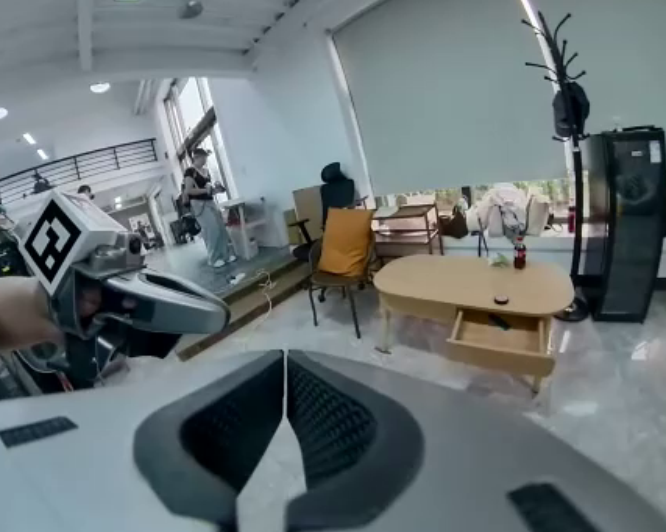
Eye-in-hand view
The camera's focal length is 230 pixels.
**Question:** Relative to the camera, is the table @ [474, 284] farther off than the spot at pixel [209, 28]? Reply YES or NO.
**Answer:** NO.

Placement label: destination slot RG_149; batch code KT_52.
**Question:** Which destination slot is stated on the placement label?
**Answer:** Slot RG_149

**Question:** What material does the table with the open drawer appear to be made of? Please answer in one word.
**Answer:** Wood

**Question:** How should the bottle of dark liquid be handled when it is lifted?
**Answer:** It should be gripped firmly around its body and kept upright.

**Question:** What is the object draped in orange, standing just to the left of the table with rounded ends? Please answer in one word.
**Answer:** Chair

